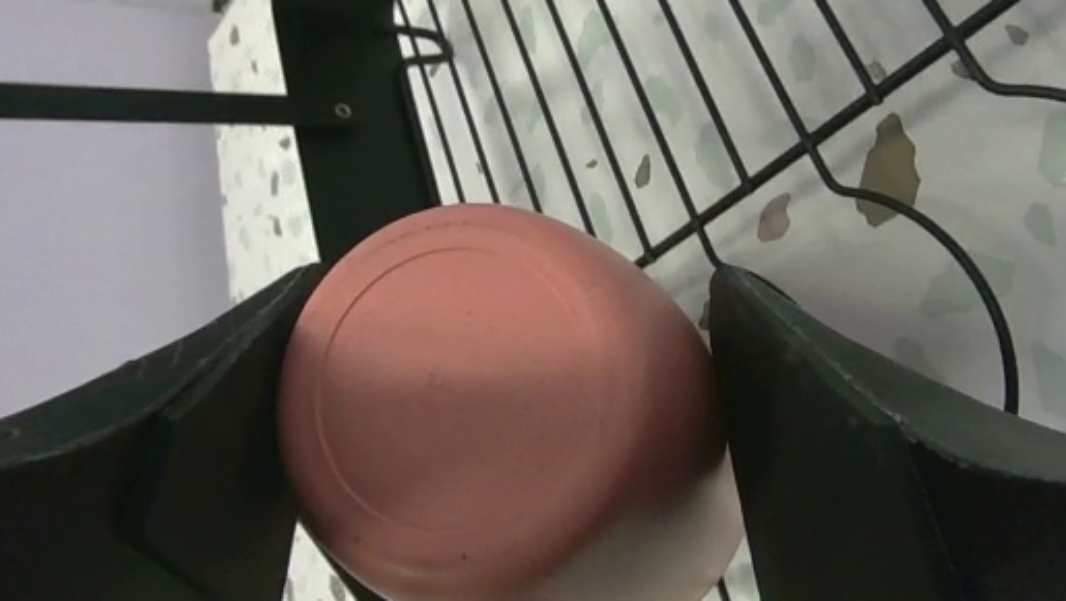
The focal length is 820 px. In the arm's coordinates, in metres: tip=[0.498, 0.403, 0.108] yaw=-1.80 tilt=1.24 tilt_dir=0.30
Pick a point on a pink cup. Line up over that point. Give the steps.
Pink cup: at (504, 448)
Where the gripper would land: (813, 283)
Offset right in the picture ≈ 0.038 m (measured parallel to the ground, though from here the point appears left of the landing spot)
Offset up in the picture ≈ -0.018 m
Picture right, in the arm's axes = (cos(yaw), sin(yaw)) = (cos(-1.80), sin(-1.80)) = (-0.227, -0.974)
Picture up, in the arm's axes = (-sin(yaw), cos(yaw)) = (0.974, -0.227)
Move = offset right × picture right + offset up × picture up = 0.038 × (-0.227, -0.974) + (-0.018) × (0.974, -0.227) = (-0.026, -0.033) m
New position = tip + move = (0.498, 0.403) + (-0.026, -0.033) = (0.472, 0.370) m
Length of the move = √((-0.026)² + (-0.033)²) = 0.042 m
Already lined up (within 0.02 m)? 0.042 ≥ 0.02, so no
